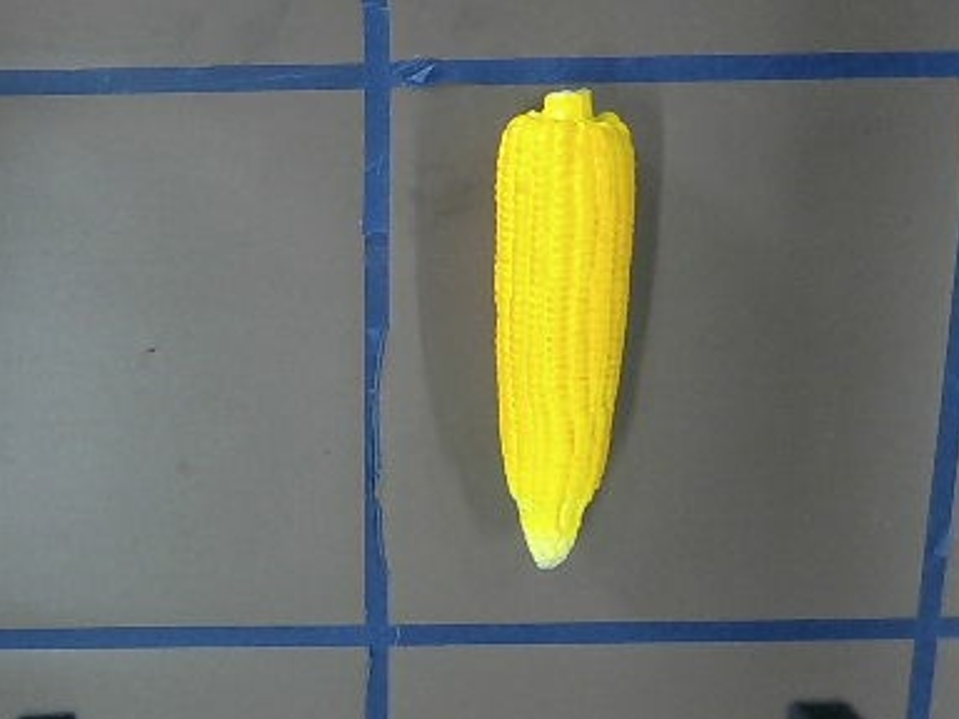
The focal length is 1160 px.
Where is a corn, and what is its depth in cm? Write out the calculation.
Pixel: (568, 328)
Endpoints: (558, 565), (568, 91)
Apparent span = √((568 − 558)² + (565 − 91)²) = 474 px
Physical span ≈ 18.5 cm
Distance from the camera = focal length × physical span / apparent span = 1160 × 18.5 / 474 = 45.3 cm
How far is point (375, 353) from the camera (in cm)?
47.2
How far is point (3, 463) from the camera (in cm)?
48.4
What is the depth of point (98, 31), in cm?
44.4
